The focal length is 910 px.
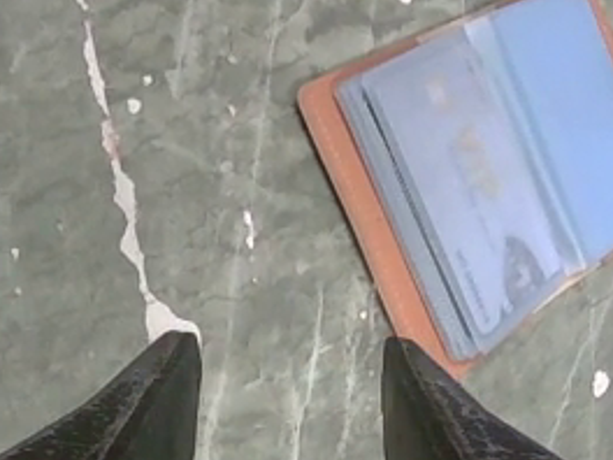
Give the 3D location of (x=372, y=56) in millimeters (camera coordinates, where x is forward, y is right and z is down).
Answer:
(295, 21, -56)

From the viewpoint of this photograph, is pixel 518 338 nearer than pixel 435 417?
No

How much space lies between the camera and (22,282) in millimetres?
223

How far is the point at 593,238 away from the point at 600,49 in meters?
0.075

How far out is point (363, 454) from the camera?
0.274m

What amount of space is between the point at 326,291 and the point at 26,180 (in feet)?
0.311

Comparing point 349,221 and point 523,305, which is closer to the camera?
point 349,221

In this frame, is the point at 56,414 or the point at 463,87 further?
the point at 463,87

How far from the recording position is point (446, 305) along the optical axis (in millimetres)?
284

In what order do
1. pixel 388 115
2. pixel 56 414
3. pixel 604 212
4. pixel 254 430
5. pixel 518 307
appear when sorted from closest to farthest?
pixel 56 414, pixel 254 430, pixel 388 115, pixel 518 307, pixel 604 212

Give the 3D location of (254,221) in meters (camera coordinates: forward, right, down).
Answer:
(0.264, -0.015, -0.002)

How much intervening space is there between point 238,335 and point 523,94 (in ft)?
0.453

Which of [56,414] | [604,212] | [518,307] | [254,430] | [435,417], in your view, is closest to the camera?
[435,417]

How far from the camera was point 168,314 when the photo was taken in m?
0.244

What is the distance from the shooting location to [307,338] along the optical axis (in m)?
0.268

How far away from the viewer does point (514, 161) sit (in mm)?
310

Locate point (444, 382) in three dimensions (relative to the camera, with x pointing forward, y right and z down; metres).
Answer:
(0.121, 0.018, 0.020)

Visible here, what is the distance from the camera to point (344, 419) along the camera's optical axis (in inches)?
10.70

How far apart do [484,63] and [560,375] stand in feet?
0.376

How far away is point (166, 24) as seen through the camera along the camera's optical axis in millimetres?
257

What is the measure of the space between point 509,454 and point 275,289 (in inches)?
6.79

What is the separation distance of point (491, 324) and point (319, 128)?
0.270 ft

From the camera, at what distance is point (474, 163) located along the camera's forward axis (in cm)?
29.7
